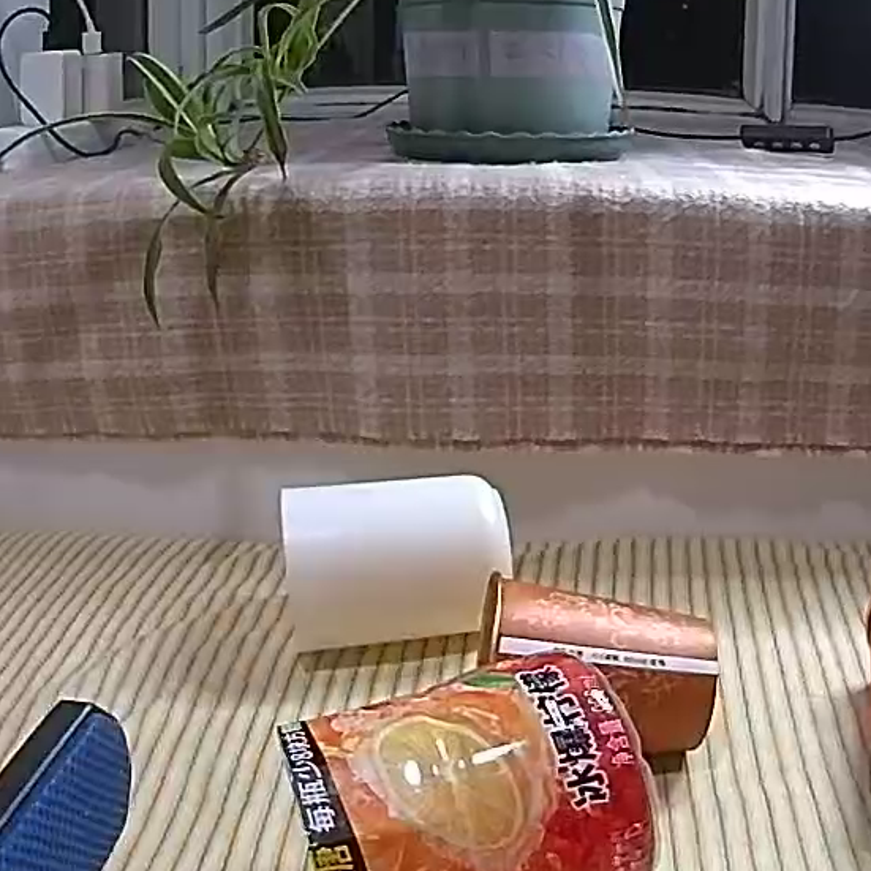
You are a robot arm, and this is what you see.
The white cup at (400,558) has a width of 6.6 cm.
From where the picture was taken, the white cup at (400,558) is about 39.4 cm away.
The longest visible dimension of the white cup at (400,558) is 9.4 cm.
